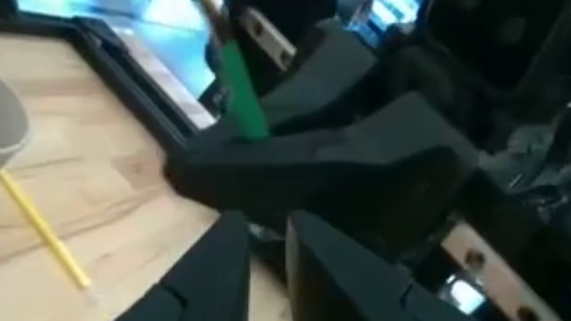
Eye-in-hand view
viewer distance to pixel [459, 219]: 18 cm
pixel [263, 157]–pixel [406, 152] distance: 4 cm
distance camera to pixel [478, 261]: 19 cm
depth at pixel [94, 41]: 71 cm
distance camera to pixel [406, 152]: 16 cm
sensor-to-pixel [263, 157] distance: 15 cm
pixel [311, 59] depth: 19 cm
